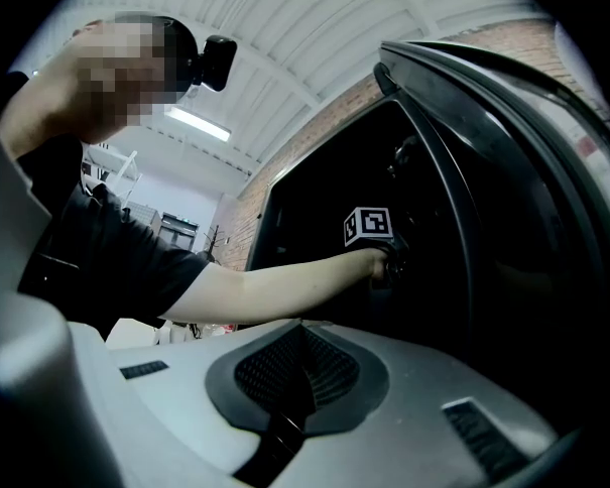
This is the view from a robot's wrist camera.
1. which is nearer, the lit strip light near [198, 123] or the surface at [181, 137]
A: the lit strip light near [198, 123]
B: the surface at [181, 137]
A: the lit strip light near [198, 123]
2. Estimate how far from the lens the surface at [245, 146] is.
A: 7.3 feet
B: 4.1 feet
A: 7.3 feet
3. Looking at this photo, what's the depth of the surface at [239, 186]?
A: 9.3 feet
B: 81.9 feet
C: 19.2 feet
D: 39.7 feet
A: 9.3 feet
